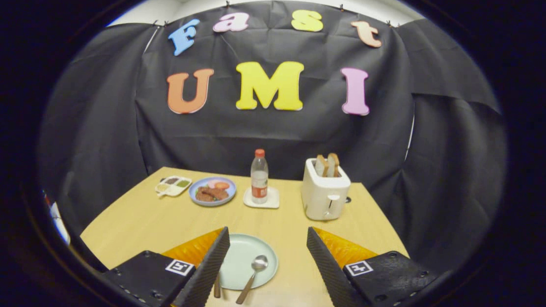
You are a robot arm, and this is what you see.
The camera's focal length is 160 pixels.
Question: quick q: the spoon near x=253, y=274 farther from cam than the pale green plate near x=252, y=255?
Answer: Nope

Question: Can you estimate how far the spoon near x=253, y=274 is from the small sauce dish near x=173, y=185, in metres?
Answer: 0.558

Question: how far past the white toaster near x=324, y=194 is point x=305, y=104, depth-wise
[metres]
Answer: 0.341

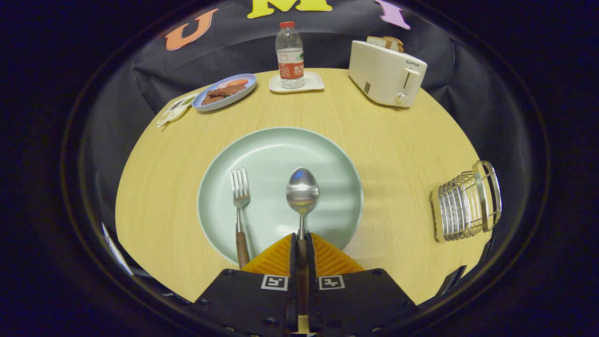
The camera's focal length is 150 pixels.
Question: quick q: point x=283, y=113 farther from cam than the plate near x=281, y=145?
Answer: Yep

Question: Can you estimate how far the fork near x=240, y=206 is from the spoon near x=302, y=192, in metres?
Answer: 0.079

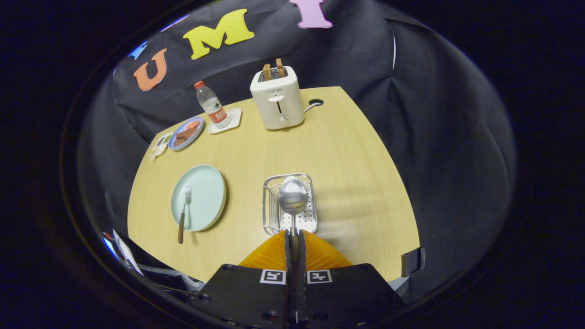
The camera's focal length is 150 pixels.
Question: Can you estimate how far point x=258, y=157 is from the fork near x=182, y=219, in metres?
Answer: 0.283

